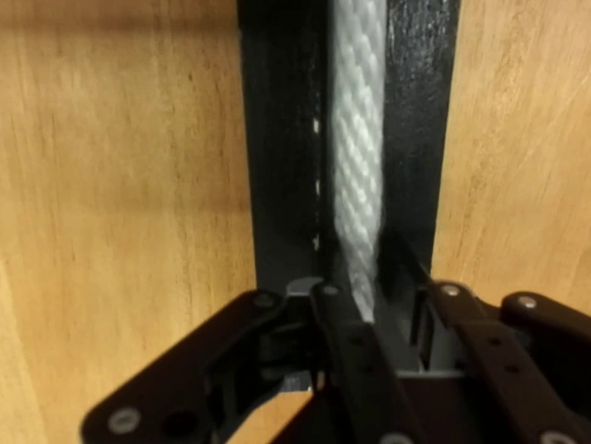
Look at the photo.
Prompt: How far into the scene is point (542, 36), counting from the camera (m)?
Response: 0.210 m.

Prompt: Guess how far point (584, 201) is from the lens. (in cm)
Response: 25.1 cm.

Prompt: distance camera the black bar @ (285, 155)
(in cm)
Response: 15.7 cm.

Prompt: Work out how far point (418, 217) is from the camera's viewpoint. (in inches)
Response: 6.8 in.

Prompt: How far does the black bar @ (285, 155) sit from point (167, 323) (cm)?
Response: 13.3 cm.

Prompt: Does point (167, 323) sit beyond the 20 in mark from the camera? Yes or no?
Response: No.

